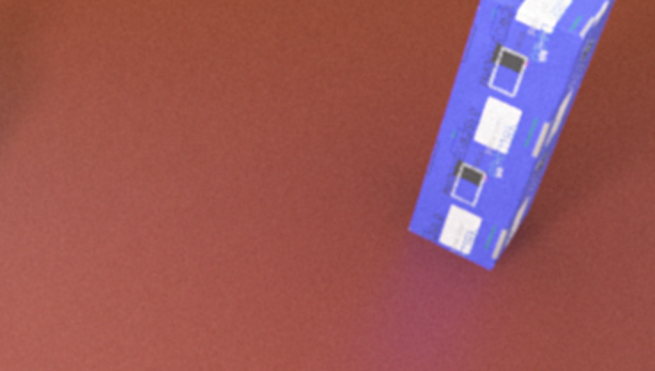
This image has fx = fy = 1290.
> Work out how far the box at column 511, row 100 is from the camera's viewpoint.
It's 861 mm away.
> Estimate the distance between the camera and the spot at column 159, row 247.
It's 920 mm away.
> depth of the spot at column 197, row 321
Close to 877 mm.
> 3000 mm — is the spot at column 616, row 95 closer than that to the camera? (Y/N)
Y
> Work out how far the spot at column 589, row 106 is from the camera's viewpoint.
Estimated at 1116 mm.
